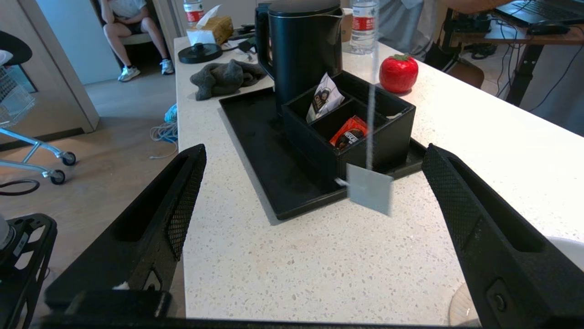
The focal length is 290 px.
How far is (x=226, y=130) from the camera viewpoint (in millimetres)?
571

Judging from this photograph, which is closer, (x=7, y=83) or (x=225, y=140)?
(x=225, y=140)

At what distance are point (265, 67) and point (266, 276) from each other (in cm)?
44.1

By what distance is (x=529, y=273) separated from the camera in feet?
0.227

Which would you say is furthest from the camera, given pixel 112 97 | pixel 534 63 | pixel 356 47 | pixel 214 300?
pixel 112 97

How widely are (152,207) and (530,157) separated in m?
0.487

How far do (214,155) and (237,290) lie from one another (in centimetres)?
27.0

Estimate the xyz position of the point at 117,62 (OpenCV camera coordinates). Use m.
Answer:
(-1.895, -1.095, 3.095)

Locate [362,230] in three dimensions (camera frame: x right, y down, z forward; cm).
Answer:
(7.9, 7.5, 34.1)

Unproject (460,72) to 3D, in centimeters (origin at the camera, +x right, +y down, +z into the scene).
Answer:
(77.4, -43.2, 136.5)

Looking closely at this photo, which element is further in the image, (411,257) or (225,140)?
(225,140)

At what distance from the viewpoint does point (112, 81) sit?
3.179 metres

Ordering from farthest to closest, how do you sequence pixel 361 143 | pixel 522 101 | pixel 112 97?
pixel 112 97
pixel 522 101
pixel 361 143

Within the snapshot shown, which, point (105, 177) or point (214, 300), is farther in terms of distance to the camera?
point (105, 177)

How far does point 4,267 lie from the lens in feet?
1.328

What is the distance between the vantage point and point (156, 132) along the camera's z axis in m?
2.182

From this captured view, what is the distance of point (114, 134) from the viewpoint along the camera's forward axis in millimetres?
2244

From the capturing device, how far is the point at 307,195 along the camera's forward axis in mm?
398

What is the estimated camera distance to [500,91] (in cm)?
150.7

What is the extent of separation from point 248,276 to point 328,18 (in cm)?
39.4

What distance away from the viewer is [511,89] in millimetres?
1276

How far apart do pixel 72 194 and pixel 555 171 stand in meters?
2.150

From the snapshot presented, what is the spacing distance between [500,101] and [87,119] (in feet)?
8.603
